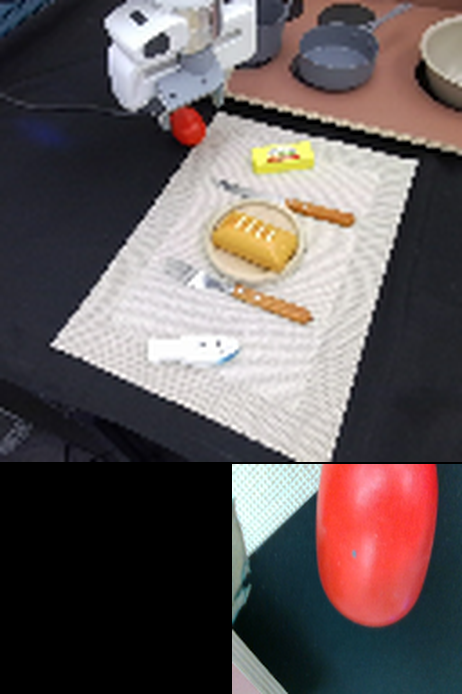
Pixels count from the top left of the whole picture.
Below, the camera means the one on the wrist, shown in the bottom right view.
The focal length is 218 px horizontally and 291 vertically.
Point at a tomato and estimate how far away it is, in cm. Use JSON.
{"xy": [376, 540], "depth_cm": 8.2}
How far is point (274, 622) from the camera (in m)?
0.149
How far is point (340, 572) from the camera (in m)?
0.089
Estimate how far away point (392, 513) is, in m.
0.080
